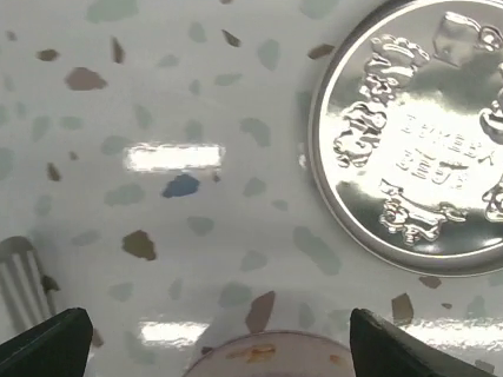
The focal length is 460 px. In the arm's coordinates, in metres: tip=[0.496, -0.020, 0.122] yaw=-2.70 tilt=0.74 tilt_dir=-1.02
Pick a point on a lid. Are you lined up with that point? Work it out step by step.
Lid: at (460, 130)
Where the gripper would land if lowered straight down: (243, 268)
Gap right in the picture ≈ 0.107 m
Gap up in the picture ≈ 0.071 m
Picture right, in the arm's axes = (cos(yaw), sin(yaw)) = (cos(-2.70), sin(-2.70)) = (-0.904, -0.427)
Picture up, in the arm's axes = (-sin(yaw), cos(yaw)) = (0.427, -0.904)
Move = gap right * picture right + gap up * picture up = 0.107 * (-0.904, -0.427) + 0.071 * (0.427, -0.904) = (-0.066, -0.110) m
Goal = tip + move = (0.496, -0.020) + (-0.066, -0.110) = (0.430, -0.130) m
Length of the move = sqrt((-0.066)^2 + (-0.110)^2) = 0.128 m
Lined up (within 0.02 m)? 0.128 >= 0.02, so no
